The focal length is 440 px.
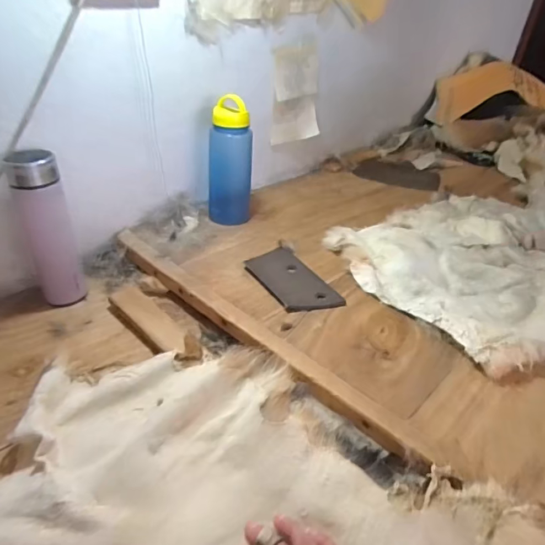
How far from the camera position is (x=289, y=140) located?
96.3cm

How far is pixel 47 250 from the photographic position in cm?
62.3

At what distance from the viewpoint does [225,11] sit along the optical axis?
0.723 metres

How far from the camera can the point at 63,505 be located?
40.2 cm

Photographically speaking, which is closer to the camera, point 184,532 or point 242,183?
point 184,532

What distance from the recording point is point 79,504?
405mm

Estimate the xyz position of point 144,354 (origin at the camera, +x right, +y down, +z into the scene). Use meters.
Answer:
(-0.175, 0.112, 0.601)

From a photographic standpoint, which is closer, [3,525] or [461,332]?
[3,525]

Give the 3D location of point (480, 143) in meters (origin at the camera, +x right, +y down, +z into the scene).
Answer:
(0.577, -0.357, 1.218)

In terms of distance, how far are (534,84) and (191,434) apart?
1.438 m

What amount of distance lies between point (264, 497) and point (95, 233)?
1.699 ft

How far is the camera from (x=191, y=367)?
21.55 inches

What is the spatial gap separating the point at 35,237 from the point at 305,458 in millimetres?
464

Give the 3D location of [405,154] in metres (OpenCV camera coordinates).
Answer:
(0.352, -0.314, 1.165)

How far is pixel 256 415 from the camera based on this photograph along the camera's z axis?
48.2 cm

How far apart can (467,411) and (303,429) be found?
0.184 m

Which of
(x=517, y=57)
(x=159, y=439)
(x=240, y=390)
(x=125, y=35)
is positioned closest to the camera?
(x=159, y=439)

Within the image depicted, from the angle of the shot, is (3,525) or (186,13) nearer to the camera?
(3,525)

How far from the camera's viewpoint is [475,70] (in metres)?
1.305

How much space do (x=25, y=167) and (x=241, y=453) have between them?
0.436 metres

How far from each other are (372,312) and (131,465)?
365 millimetres

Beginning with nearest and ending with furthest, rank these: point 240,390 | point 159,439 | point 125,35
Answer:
point 159,439
point 240,390
point 125,35

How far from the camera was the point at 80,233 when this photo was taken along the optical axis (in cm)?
73.2
